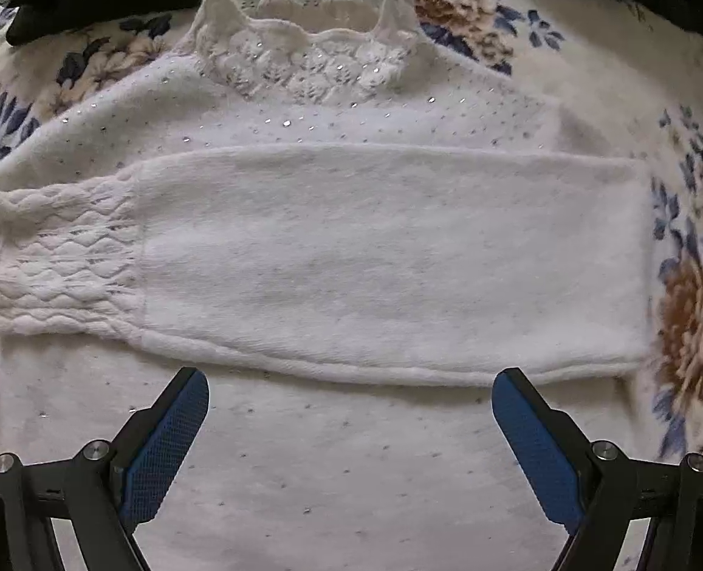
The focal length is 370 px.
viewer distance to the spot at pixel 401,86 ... 24.7 cm.
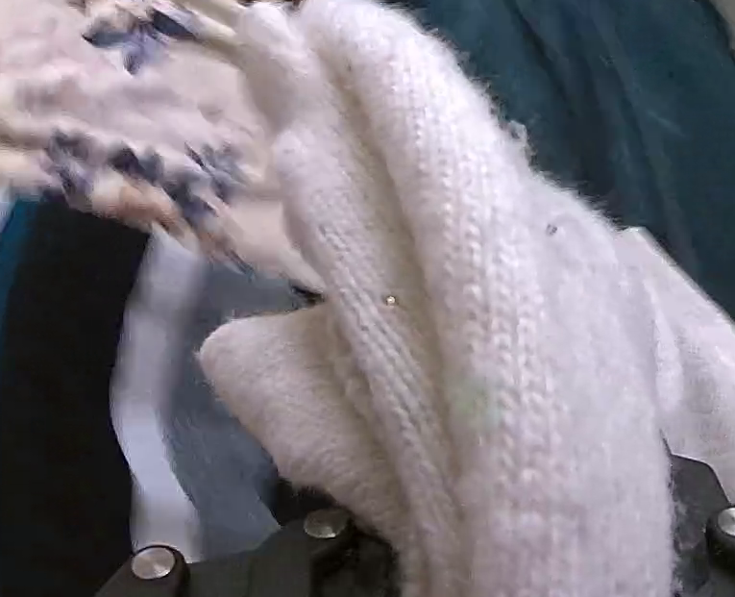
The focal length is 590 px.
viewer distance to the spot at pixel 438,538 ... 7.1 cm.
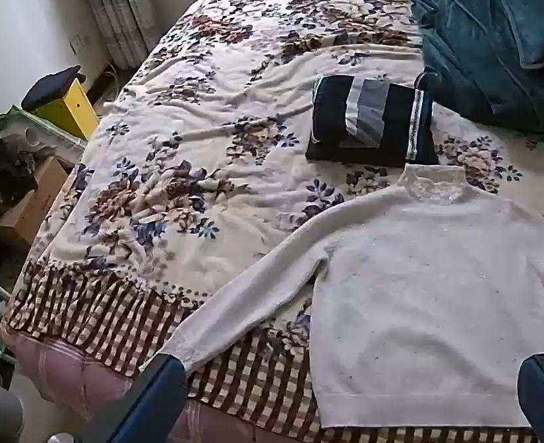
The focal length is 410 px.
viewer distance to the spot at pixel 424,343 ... 60.1 cm.
